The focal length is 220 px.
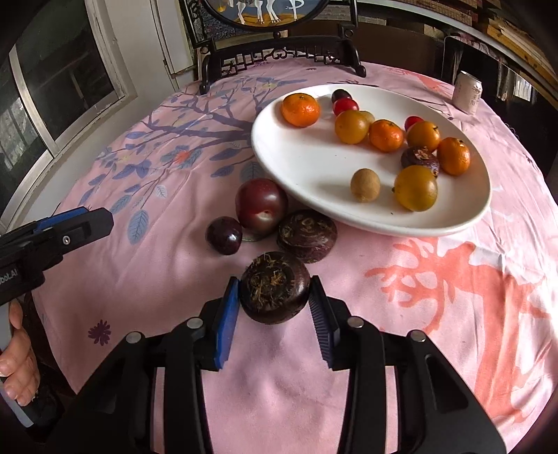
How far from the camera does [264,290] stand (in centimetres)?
10.6

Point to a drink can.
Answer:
(467, 92)

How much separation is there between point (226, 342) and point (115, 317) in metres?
0.129

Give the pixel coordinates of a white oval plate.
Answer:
(307, 164)

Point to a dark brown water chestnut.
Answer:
(274, 286)

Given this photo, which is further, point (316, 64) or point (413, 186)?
point (316, 64)

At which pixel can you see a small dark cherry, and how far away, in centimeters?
(224, 235), 14.2 centimeters

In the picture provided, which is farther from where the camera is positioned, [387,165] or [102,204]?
[102,204]

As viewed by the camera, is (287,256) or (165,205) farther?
(165,205)

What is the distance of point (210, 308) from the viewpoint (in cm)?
9.0

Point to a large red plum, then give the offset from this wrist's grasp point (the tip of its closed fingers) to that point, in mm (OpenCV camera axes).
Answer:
[262,206], offset (-10, -51, 14)

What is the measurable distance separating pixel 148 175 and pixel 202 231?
5.51 inches

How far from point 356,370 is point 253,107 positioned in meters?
0.349

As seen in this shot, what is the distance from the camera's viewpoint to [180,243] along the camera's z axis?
0.167m

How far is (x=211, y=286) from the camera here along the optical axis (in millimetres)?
143

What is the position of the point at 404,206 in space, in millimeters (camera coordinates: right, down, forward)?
(101, -17, 147)

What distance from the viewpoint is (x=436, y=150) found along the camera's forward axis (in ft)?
0.547

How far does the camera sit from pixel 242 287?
0.113m

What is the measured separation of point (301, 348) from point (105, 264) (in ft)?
0.647

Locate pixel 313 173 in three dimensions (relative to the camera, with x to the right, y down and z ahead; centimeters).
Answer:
(3.3, -4.8, 18.5)

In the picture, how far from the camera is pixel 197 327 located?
7.3 centimetres

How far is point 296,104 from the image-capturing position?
205mm
